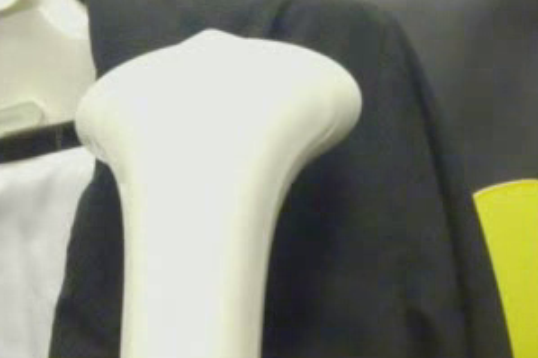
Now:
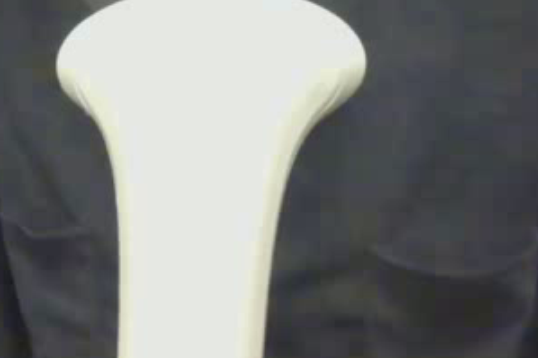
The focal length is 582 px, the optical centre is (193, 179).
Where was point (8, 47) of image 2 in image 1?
out of view
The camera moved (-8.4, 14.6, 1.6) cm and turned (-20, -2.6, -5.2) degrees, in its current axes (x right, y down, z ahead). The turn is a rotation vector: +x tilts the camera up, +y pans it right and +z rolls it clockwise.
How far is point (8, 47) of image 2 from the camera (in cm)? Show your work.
Match in image 1: out of view, so can't triangulate
Estimated depth ~ 34.8 cm
